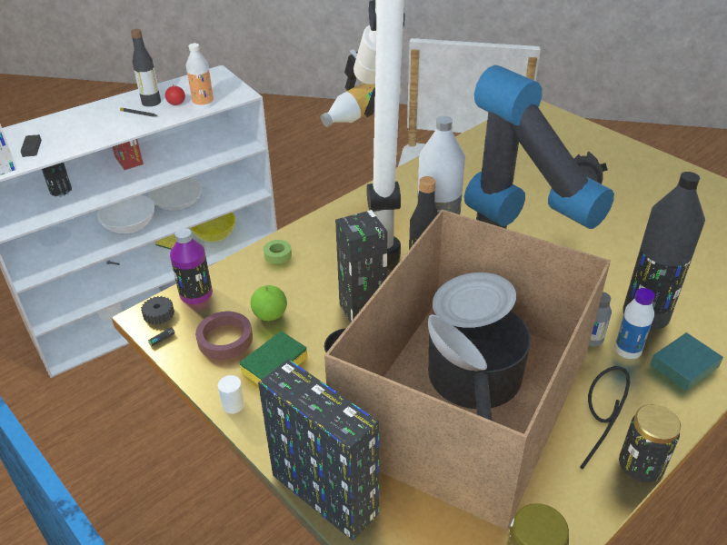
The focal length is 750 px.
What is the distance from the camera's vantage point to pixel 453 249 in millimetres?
1363

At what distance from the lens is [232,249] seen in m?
2.678

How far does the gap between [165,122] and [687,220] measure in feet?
5.112

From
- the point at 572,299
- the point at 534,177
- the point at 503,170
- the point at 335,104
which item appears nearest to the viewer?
the point at 572,299

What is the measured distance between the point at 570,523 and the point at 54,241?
6.263 feet

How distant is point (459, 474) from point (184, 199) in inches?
69.97

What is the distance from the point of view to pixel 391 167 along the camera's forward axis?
1400 millimetres

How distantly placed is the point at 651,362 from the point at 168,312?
89.1 cm

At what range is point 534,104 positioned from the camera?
132.1 cm

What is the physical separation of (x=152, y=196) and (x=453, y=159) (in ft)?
4.783

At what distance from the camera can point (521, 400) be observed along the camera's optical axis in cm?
127.4

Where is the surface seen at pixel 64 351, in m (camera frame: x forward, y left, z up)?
(2.563, 1.021, -0.272)

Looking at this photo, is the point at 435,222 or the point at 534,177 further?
the point at 534,177

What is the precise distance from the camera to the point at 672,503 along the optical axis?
2.096 metres

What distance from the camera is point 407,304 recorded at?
1310mm

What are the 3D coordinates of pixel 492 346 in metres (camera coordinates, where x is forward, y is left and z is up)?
(1.365, -0.234, -0.135)

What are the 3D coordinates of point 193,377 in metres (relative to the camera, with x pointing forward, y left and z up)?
(1.327, 0.302, -0.186)

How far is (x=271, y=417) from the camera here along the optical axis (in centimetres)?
105.7

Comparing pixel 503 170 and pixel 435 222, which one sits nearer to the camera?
pixel 435 222

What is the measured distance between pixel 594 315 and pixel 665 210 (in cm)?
21.3

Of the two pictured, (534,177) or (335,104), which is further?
(534,177)

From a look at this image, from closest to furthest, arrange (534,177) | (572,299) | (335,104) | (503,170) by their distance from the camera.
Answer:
(572,299)
(503,170)
(335,104)
(534,177)

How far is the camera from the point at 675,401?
1272 millimetres
